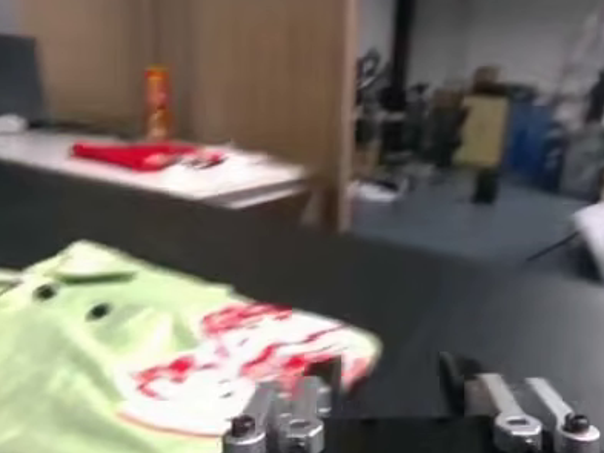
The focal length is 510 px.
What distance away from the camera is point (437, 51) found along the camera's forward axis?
18.248ft

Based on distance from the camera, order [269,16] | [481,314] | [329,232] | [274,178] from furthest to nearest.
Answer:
[269,16] > [274,178] > [329,232] > [481,314]

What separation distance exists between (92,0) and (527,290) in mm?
1708

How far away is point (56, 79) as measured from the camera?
182.5cm

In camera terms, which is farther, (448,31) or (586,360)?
(448,31)

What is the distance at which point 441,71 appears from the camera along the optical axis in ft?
18.330

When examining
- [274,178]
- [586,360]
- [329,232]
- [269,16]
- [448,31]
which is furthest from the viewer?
[448,31]

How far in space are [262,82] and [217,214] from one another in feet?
3.226

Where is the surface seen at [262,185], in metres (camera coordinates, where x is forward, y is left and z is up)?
(0.977, 0.072, 0.077)

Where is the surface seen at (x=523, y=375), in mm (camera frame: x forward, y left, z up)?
(296, -137, -93)

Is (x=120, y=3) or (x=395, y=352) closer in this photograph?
(x=395, y=352)

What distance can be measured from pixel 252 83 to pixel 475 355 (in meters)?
1.352

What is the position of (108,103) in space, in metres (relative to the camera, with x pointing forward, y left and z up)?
(1.768, 0.625, 0.399)

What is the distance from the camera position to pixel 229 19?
1.540m

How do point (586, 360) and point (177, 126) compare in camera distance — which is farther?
point (177, 126)

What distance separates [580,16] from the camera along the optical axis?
498.4 cm

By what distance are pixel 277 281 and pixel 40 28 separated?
1736 mm

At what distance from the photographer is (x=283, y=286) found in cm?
43.2

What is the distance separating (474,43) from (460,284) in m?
5.659

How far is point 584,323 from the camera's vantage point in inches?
13.94

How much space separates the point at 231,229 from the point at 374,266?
18.5 cm

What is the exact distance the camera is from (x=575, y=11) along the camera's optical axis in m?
4.997

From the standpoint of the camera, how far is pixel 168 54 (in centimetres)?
163.3
